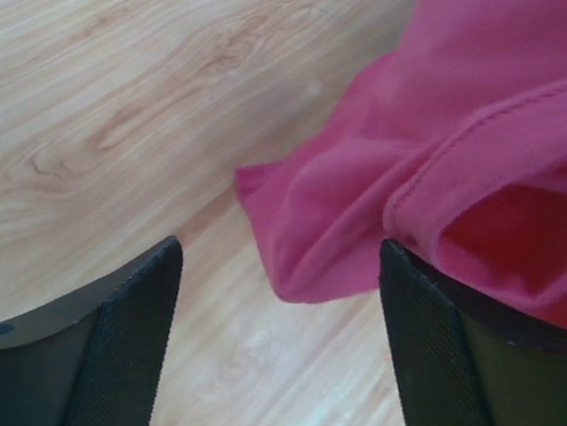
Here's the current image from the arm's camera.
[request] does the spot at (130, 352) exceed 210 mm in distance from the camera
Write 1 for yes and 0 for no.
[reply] 0
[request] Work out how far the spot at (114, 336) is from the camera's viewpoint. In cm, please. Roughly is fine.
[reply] roughly 10 cm
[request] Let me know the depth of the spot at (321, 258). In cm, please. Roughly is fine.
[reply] roughly 17 cm
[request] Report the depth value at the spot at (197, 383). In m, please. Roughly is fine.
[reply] roughly 0.32 m
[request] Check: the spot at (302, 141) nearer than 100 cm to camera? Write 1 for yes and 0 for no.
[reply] 1
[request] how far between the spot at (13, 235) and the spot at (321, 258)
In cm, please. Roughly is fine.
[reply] roughly 23 cm
